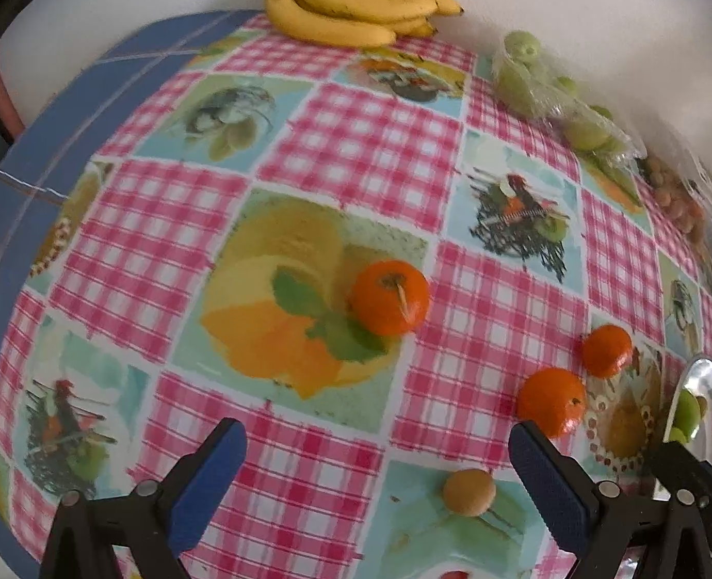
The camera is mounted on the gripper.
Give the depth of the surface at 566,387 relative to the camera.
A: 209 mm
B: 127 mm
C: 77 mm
B: 127 mm
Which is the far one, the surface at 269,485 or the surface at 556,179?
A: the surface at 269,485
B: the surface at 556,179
B: the surface at 556,179
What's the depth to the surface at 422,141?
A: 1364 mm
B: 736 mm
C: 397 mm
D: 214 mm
D: 214 mm
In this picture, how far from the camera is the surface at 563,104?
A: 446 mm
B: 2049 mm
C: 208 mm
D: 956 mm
C: 208 mm
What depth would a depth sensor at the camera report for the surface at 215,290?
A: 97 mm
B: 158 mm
B: 158 mm
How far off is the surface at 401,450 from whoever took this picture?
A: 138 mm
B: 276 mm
A: 138 mm
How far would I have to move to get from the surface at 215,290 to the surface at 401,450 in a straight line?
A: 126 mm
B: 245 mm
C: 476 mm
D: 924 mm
A: 126 mm
